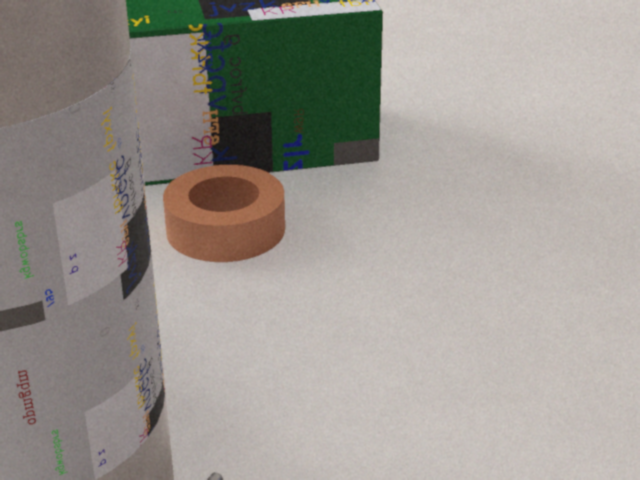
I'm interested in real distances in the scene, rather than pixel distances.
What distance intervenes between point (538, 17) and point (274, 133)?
269 mm

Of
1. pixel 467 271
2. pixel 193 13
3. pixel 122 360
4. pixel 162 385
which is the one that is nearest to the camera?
pixel 122 360

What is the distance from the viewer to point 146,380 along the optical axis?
0.327 metres

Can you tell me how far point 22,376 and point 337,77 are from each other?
28.4 cm

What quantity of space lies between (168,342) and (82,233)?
16.4 centimetres

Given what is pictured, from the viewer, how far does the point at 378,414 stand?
403 millimetres

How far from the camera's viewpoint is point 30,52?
25.0cm

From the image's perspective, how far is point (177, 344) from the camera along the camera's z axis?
0.439 m

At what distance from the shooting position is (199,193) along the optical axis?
0.513 m

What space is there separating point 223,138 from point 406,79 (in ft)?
0.507

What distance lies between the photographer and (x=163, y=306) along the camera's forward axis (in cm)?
46.0

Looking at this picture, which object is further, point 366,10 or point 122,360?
point 366,10

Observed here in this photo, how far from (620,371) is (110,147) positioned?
0.232 metres

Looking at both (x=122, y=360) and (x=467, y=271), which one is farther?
(x=467, y=271)

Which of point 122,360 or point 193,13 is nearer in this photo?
point 122,360

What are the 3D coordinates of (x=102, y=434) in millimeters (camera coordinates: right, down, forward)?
(-61, 55, 315)

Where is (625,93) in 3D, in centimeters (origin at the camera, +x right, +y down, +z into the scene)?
(17.4, -8.3, 63.4)

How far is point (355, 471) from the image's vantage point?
0.379 metres

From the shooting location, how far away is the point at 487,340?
44.0cm

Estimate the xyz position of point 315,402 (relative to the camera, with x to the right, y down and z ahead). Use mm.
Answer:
(-2, 60, 409)

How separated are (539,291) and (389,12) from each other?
0.328 meters

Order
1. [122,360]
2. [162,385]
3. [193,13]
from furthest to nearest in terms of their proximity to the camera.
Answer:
1. [193,13]
2. [162,385]
3. [122,360]

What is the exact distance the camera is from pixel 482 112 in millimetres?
614
